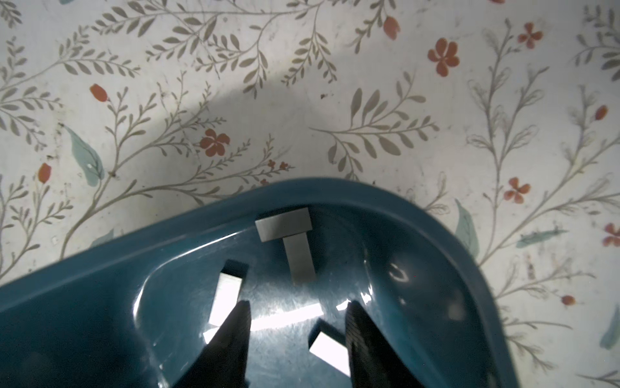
[request] How far apart are the spot at pixel (x=187, y=23) and the spot at pixel (x=361, y=29) in real space, point to point?
1) 5.9 centimeters 2) 9.0 centimeters 3) 13.6 centimeters
[reply] 2
[request] how far is the spot at pixel (x=535, y=275) from the spot at pixel (x=288, y=125) in real life
1) 8.7 centimeters 2) 16.1 centimeters
[reply] 2
[request] is the spot at pixel (x=535, y=275) further away than 7 centimeters from cam
1) No 2) Yes
[reply] 2
